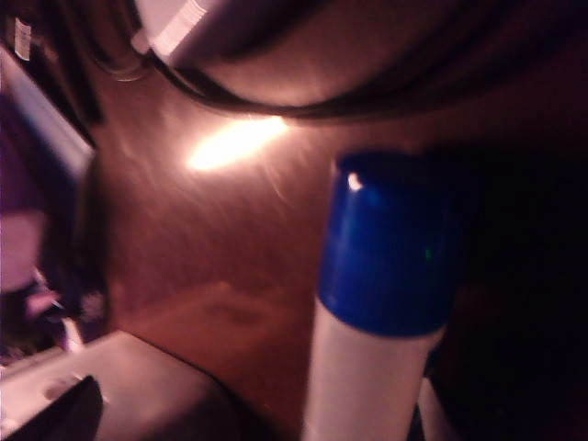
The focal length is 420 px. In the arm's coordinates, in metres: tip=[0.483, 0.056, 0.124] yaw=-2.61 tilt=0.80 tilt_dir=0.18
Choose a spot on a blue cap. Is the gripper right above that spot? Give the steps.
Blue cap: at (390, 271)
Going straight down, the gripper lands at: (334, 336)
Error right in the picture ≈ 0.014 m
Error up in the picture ≈ 0.023 m
Picture right, in the arm's axes = (cos(yaw), sin(yaw)) = (cos(-2.61), sin(-2.61)) = (-0.862, -0.507)
Picture up, in the arm's axes = (-sin(yaw), cos(yaw)) = (0.507, -0.862)
Move = error right × picture right + error up × picture up = 0.014 × (-0.862, -0.507) + 0.023 × (0.507, -0.862) = (0.000, -0.027) m
New position = tip + move = (0.483, 0.056) + (0.000, -0.027) = (0.483, 0.029) m
Length of the move = √(0.000² + (-0.027)²) = 0.027 m
Lined up (within 0.02 m)? 0.027 ≥ 0.02, so no
